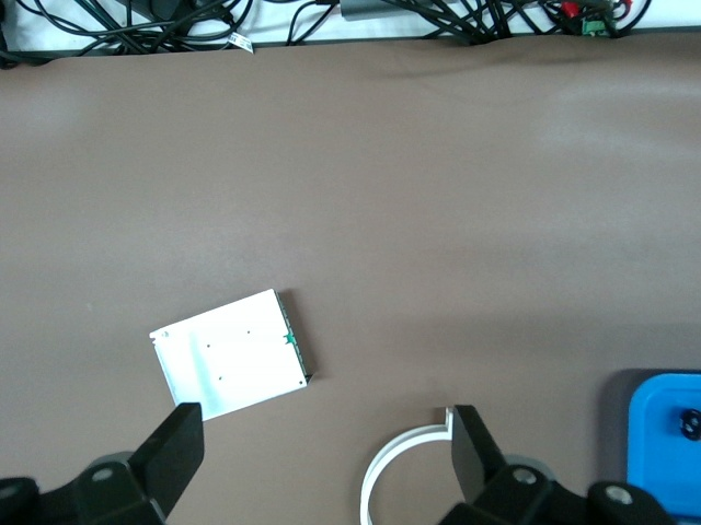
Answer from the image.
- the white curved plastic clip side relative to gripper (left/right): right
- the white curved plastic clip offset from fingertips along pointing direction (cm): 24
- Image-frame vertical shift to point the jaws at the white curved plastic clip: down
